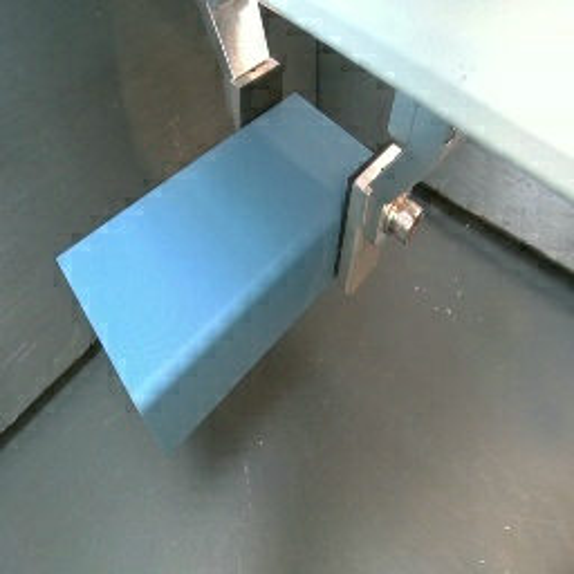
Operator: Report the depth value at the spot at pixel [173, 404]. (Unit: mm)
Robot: 102 mm
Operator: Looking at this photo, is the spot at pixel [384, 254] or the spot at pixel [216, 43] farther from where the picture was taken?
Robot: the spot at pixel [384, 254]
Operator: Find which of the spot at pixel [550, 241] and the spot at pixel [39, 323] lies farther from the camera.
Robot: the spot at pixel [550, 241]
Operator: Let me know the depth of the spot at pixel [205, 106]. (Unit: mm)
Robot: 208 mm
